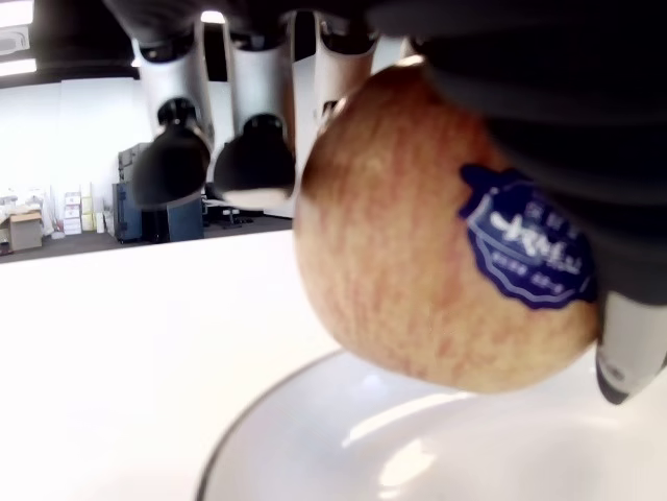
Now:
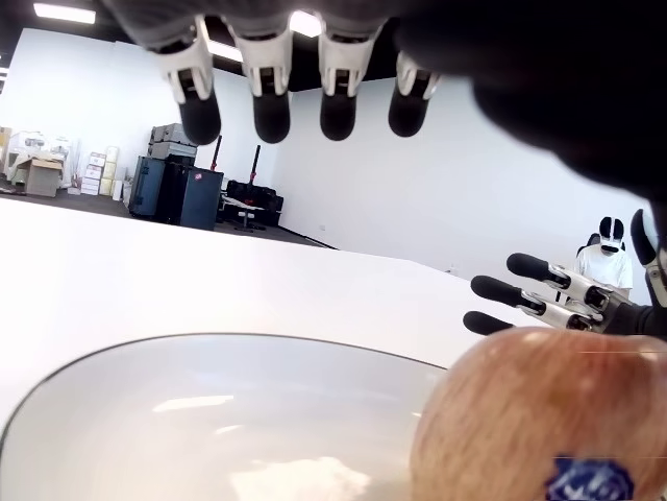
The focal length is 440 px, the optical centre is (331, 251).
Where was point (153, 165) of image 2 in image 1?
[129, 188]
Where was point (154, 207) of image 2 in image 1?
[140, 228]
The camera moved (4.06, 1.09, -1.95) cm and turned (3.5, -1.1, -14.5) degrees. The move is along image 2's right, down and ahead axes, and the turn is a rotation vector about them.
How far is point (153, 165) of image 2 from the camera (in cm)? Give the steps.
In image 1: (129, 188)
Lens distortion: too large to triangulate
Depth ≈ 476.5 cm
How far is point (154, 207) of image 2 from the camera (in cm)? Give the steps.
In image 1: (140, 228)
Lens distortion: too large to triangulate
Depth ≈ 489.8 cm
